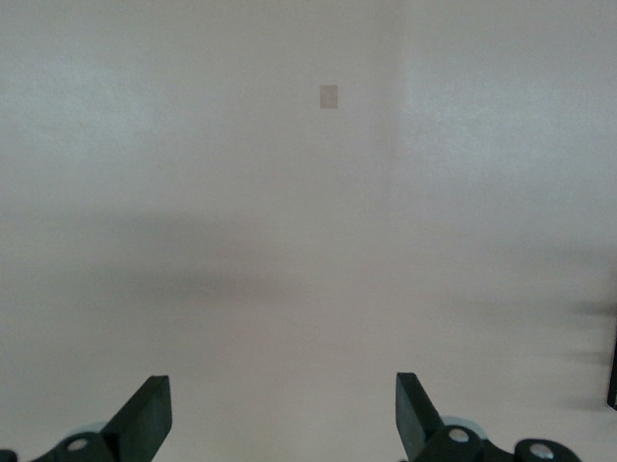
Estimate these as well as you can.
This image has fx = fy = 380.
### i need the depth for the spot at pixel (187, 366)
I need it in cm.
About 58.0 cm.

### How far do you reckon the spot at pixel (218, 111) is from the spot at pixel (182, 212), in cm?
Looks like 15.0 cm.

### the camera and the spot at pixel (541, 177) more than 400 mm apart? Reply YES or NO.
YES

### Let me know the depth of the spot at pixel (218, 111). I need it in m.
Around 0.517 m.

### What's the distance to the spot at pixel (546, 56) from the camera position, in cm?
Its depth is about 49.2 cm.

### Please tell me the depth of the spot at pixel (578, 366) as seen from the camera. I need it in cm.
About 55.9 cm from the camera.

